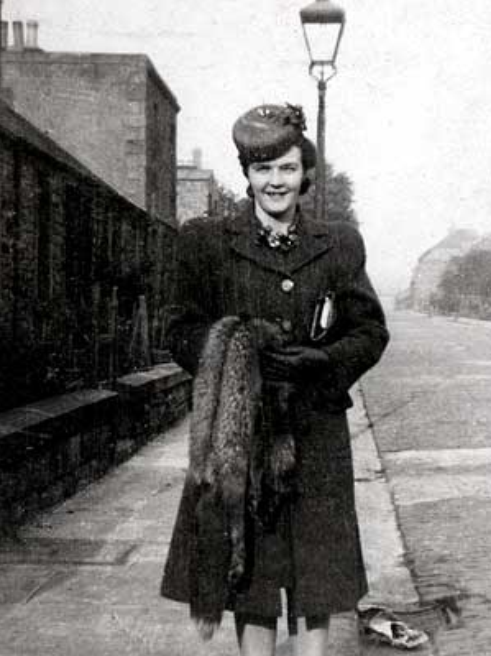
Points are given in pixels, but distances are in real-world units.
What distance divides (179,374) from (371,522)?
18.5 ft

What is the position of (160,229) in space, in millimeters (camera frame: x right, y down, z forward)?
(-1084, -1251, 13849)

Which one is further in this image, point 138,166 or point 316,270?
point 138,166

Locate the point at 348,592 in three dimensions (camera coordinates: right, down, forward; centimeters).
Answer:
(32, 83, 331)

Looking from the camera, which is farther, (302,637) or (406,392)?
(406,392)

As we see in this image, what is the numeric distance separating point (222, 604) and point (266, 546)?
0.22 m

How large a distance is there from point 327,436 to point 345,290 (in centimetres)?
46

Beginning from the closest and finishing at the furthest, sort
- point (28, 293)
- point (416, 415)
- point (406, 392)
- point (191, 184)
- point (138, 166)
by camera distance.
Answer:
point (28, 293), point (416, 415), point (406, 392), point (138, 166), point (191, 184)

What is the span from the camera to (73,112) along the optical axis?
28684 mm

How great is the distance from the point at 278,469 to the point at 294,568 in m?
0.35

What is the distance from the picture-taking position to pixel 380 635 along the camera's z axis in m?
4.76

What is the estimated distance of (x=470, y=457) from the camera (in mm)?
11118

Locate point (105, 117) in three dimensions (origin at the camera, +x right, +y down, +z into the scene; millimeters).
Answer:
(-3588, -5410, 28295)

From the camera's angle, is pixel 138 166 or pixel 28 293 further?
pixel 138 166

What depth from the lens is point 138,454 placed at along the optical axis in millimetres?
10358

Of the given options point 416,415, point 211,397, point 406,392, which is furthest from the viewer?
point 406,392

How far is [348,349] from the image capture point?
3281 millimetres

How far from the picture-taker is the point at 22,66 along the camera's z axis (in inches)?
1134

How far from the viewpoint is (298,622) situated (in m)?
3.66

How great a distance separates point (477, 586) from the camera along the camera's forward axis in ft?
19.3

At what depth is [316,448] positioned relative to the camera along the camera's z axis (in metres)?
3.31

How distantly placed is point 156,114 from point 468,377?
477 inches

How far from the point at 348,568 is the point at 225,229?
3.72 ft
